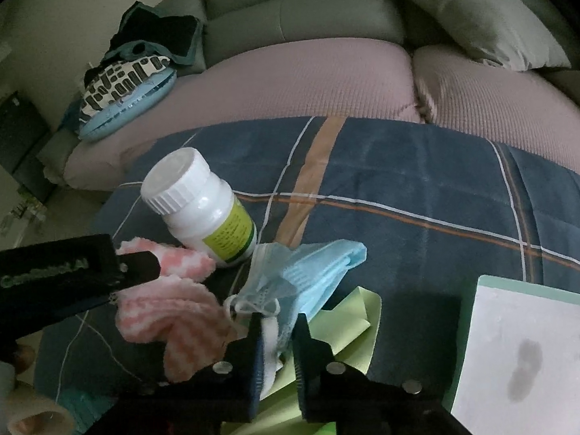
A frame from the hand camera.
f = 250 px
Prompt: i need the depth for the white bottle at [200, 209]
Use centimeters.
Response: around 15.9 cm

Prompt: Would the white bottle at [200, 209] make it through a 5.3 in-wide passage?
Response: yep

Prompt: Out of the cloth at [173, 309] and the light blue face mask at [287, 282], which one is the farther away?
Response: the cloth

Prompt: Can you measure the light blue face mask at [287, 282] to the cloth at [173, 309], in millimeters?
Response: around 88 mm

